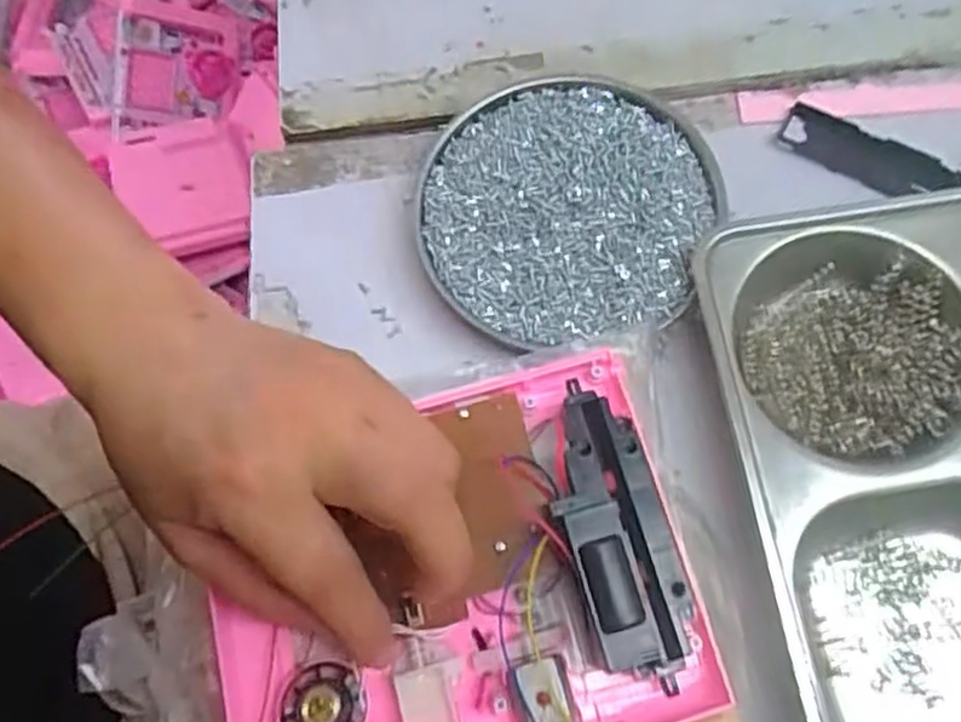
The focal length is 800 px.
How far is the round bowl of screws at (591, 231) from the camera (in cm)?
36.5
